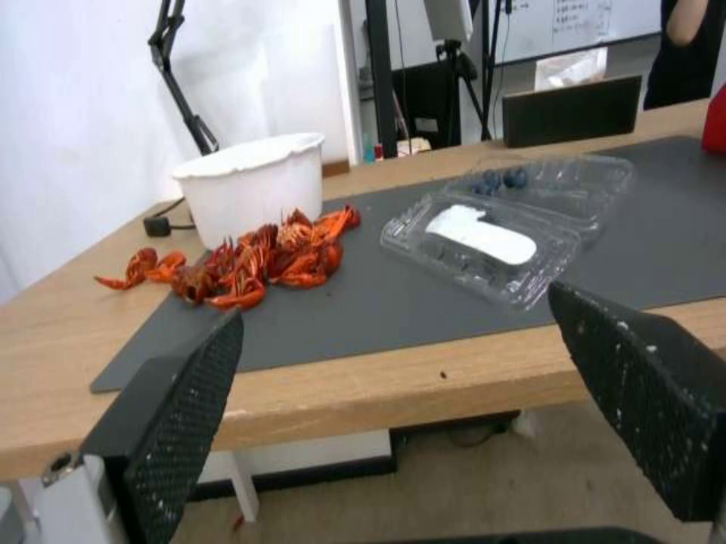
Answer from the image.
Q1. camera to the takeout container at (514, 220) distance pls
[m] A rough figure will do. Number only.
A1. 0.40

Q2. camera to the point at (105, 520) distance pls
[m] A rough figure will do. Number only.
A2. 0.06

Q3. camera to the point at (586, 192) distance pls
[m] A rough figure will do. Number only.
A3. 0.47

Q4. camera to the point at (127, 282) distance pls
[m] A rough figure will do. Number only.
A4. 0.49

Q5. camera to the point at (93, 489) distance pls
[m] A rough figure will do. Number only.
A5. 0.06

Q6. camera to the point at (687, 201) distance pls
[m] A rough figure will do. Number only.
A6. 0.43

